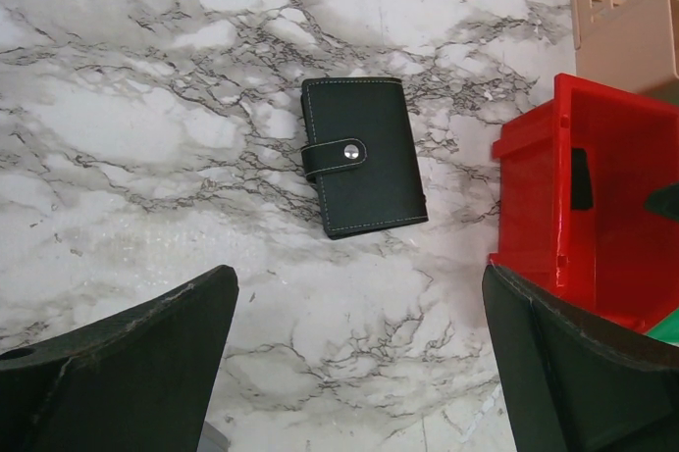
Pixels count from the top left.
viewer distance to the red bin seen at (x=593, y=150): 368 mm
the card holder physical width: 81 mm
